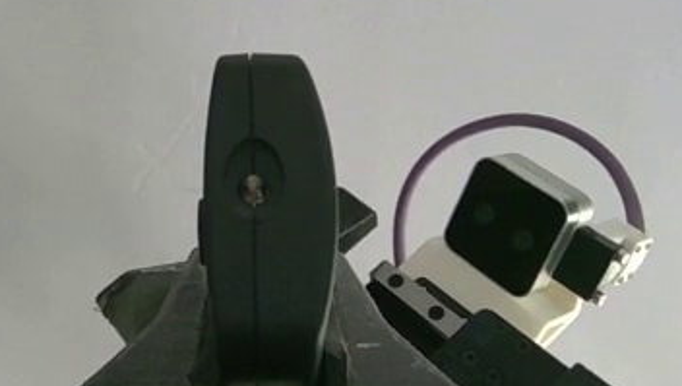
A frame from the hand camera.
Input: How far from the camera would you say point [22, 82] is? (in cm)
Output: That's 79.8 centimetres.
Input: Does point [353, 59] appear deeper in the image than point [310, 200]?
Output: Yes
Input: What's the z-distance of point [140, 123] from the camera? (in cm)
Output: Around 81.5 centimetres.
